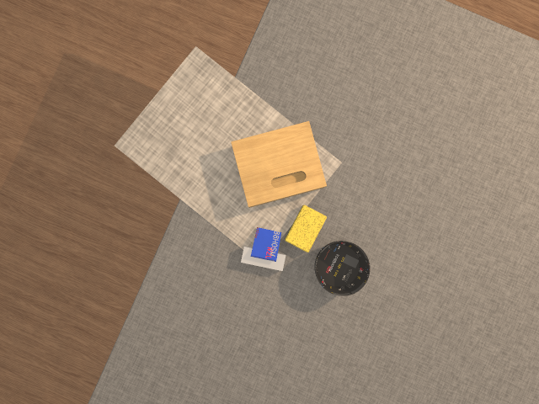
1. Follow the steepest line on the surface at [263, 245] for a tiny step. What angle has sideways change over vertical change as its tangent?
about 58 deg
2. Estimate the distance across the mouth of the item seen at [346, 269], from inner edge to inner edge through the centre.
about 4.4 inches
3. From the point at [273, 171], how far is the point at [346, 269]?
about 11.0 inches
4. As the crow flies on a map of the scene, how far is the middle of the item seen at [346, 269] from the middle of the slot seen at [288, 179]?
about 8.7 inches
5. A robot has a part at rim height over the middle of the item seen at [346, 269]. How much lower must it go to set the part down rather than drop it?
about 2.5 inches
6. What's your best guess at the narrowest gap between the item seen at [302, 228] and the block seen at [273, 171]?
about 1.0 inches
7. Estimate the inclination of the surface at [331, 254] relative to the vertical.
about 90 deg
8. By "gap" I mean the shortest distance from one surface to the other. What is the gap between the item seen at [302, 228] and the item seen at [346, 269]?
about 0.8 inches
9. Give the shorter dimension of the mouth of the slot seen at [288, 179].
about 0.9 inches
